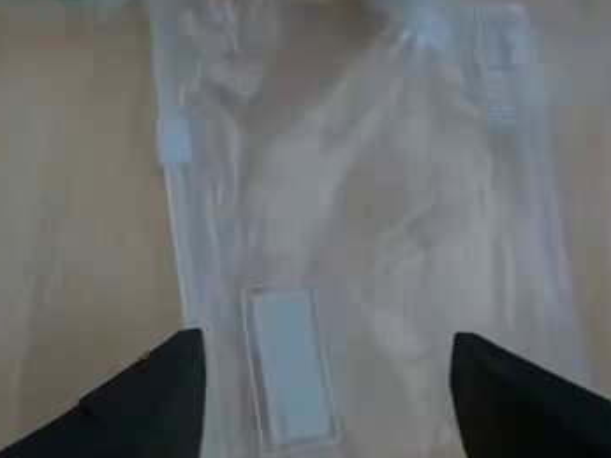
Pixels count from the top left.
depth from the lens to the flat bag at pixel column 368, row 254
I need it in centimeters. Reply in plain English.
Relative to the camera, the flat bag at pixel column 368, row 254 sits at a depth of 19.8cm.
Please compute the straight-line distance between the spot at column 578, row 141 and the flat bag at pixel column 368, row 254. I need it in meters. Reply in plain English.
In the real scene, the spot at column 578, row 141 and the flat bag at pixel column 368, row 254 are separated by 0.114m, point to point.
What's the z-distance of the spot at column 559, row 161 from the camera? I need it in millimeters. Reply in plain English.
The camera sees the spot at column 559, row 161 at a depth of 241mm.
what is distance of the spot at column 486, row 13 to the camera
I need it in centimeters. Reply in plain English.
In this image, the depth of the spot at column 486, row 13 is roughly 24.0cm.
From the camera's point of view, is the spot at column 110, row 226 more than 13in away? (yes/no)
No
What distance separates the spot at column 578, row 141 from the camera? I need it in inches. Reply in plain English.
Relative to the camera, the spot at column 578, row 141 sits at a depth of 9.7in.
